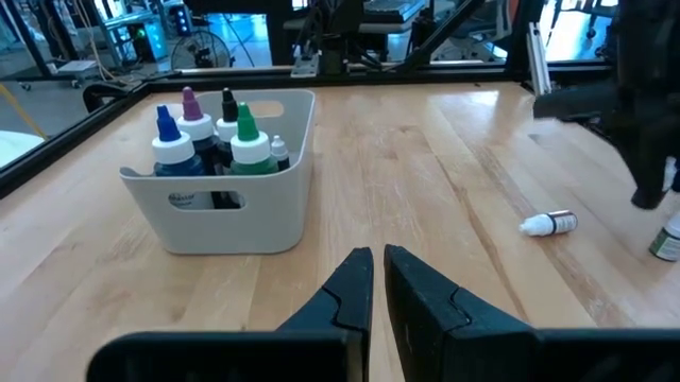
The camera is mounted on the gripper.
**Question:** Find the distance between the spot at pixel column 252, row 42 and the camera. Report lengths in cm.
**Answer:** The camera is 328.5 cm from the spot at pixel column 252, row 42.

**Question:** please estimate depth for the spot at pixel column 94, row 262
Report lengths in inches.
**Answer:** Roughly 11.4 in.

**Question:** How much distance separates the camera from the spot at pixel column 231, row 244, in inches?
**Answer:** The spot at pixel column 231, row 244 sits about 11.1 in away.

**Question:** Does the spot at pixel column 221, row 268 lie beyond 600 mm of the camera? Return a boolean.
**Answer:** False

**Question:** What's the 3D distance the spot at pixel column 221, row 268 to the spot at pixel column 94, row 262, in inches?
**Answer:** The distance is about 4.4 in.

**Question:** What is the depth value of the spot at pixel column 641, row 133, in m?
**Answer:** The depth is 0.255 m.

